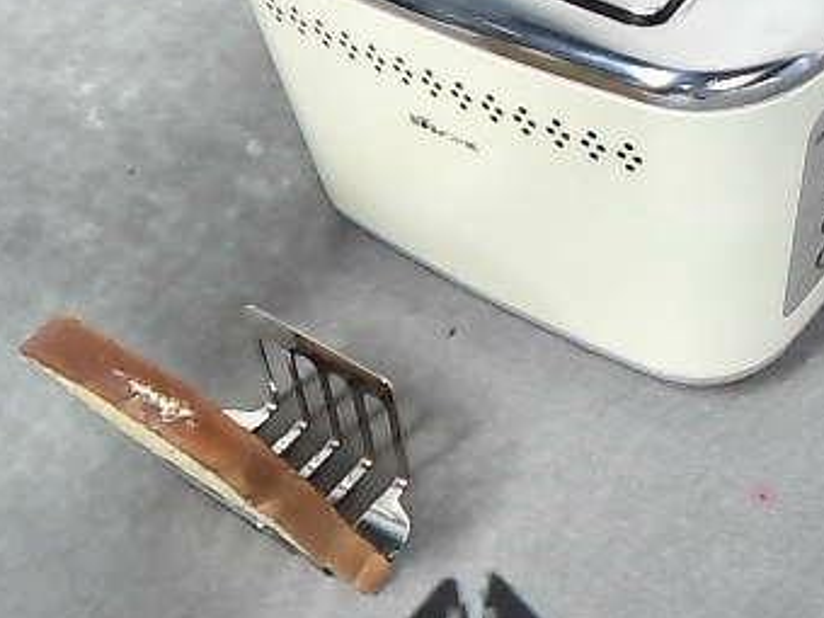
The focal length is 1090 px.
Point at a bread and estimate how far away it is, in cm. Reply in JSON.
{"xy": [122, 386], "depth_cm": 33.5}
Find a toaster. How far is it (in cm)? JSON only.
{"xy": [594, 56], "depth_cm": 33.1}
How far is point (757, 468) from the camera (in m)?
0.448
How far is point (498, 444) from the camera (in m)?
0.472
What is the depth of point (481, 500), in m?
0.460
